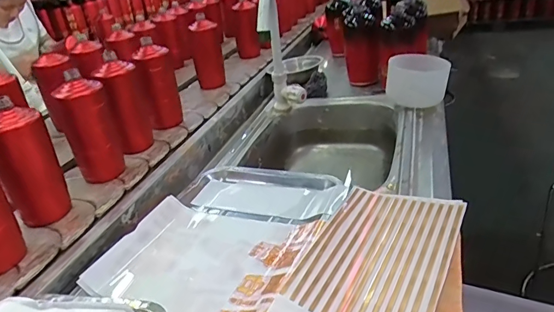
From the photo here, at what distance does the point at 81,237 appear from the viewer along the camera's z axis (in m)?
0.595

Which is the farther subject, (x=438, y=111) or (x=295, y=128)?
(x=295, y=128)

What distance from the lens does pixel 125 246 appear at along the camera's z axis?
1.924 feet

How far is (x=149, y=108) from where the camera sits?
0.918 metres

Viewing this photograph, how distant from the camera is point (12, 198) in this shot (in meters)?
0.641

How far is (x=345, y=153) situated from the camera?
1.027 metres

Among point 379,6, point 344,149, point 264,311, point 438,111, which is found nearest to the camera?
point 264,311

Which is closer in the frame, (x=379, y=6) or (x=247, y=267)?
(x=247, y=267)

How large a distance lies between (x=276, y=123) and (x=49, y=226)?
0.551 m

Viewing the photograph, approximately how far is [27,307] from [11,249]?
0.168 m

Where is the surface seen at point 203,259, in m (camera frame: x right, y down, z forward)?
(-0.098, 0.138, 0.560)

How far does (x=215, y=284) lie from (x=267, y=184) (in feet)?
0.756

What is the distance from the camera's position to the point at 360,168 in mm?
989

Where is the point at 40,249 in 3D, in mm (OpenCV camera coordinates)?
(-334, 132, 595)

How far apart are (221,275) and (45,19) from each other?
6.279ft

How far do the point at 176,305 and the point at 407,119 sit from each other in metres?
0.596

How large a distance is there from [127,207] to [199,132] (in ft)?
0.906

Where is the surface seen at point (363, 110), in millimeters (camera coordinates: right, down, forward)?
(209, -110, 1016)

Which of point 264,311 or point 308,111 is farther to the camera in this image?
point 308,111

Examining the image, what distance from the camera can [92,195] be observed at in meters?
0.730

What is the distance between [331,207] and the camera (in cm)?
60.4

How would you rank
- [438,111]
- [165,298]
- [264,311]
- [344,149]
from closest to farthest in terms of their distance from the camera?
[264,311], [165,298], [438,111], [344,149]

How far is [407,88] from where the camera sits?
3.309 ft
